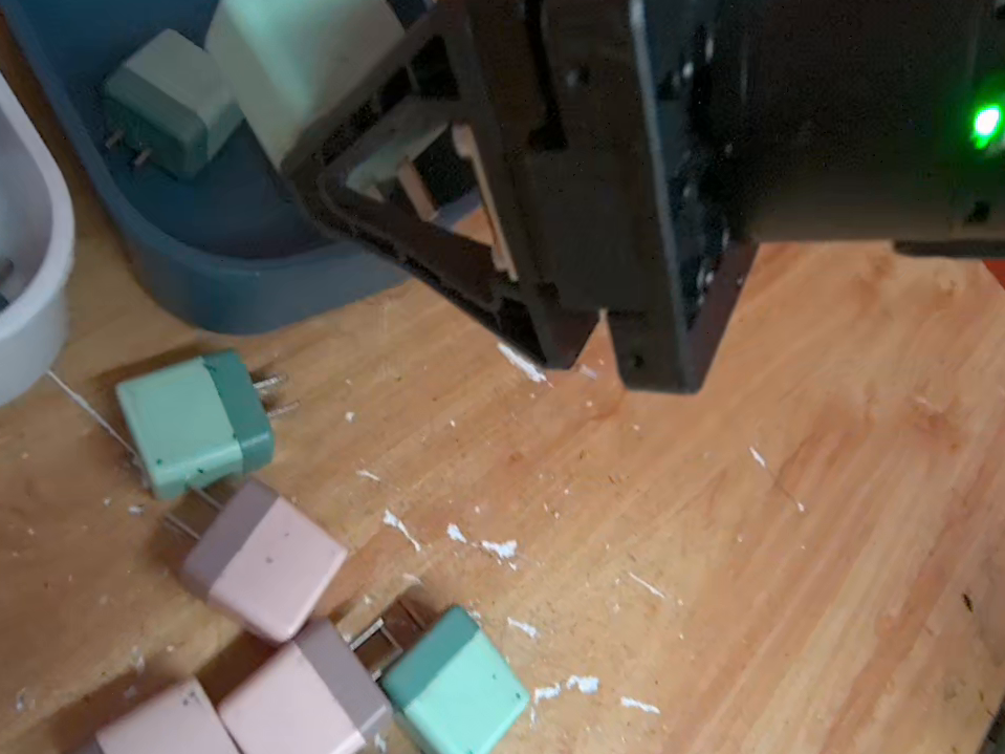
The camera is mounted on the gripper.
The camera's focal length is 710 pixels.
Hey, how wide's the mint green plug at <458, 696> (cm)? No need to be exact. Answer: 4
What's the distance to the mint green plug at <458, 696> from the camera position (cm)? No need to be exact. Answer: 25
